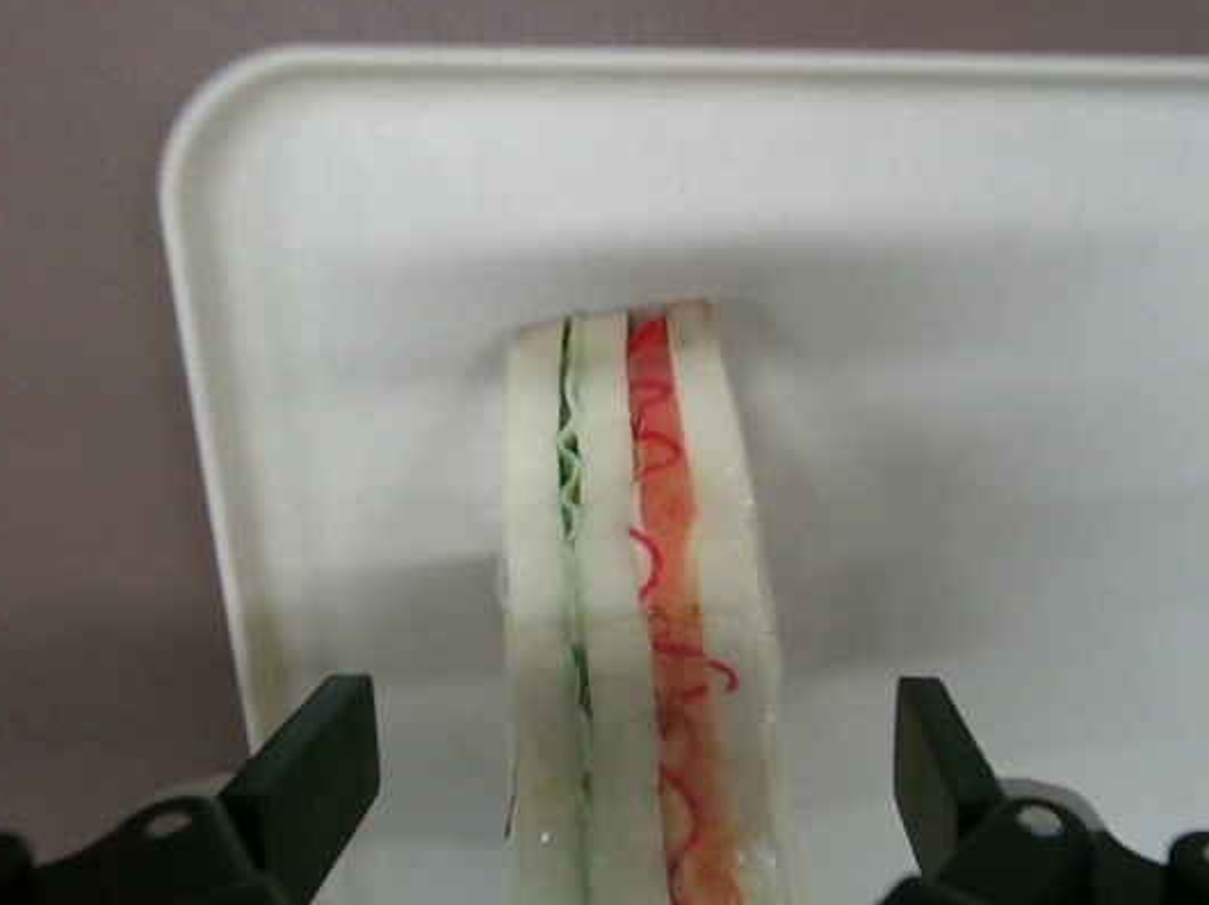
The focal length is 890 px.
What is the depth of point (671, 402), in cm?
19.2
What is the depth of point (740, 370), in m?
0.215
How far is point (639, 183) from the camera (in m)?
0.200
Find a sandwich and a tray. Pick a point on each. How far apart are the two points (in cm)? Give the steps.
Sandwich: pixel (639, 623), depth ~ 16.7 cm
Tray: pixel (1114, 349), depth ~ 22.6 cm
Gap in the image plane ~ 12.9 cm
Depth gap = 22.6 - 16.7 = 5.9 cm
Straight-line distance = sqrt(gap in the image plane**2 + depth gap**2) = sqrt(12.9**2 + 5.9**2) = 14.2 cm
